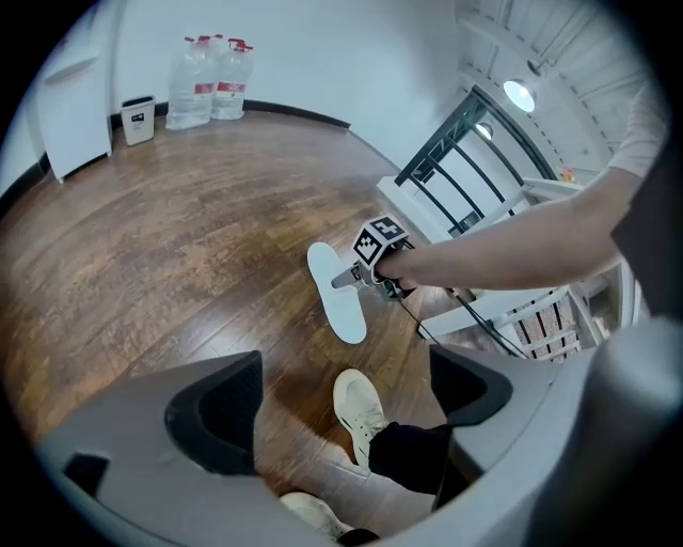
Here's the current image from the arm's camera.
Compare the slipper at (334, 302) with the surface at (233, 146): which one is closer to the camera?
slipper at (334, 302)
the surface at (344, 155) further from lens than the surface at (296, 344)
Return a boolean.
True
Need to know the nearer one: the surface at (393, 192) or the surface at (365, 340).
surface at (365, 340)
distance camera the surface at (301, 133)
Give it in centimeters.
107.1
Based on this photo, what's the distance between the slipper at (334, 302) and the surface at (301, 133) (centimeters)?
142.9
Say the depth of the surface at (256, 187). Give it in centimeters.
52.6
